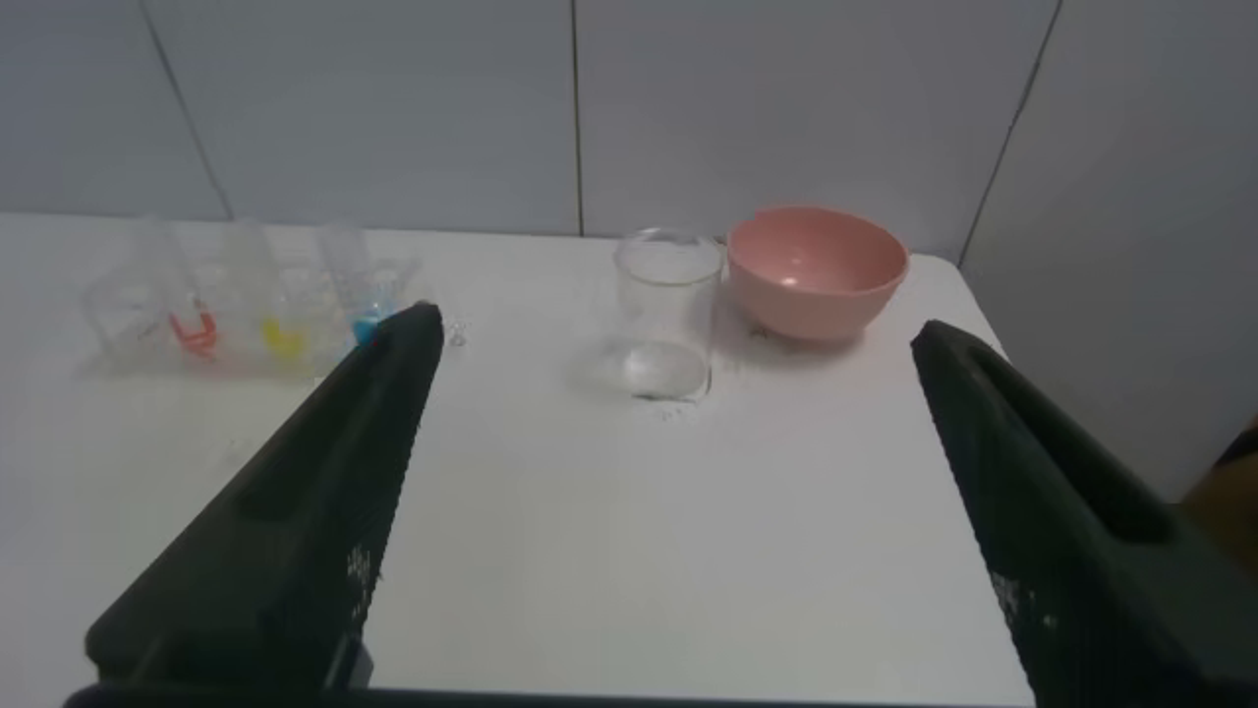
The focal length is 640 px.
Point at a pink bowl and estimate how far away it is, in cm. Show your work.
Location: (818, 264)
Opposite edges: (730, 273), (905, 273)
Size in the image = 905 - 730 = 175 px
Real size ≈ 14.6 cm
Distance from the camera = focal length × real size / size in the image = 640 × 14.6 / 175 = 53.4 cm
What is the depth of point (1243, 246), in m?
0.596
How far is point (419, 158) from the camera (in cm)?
64.1
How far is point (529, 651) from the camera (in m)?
0.336
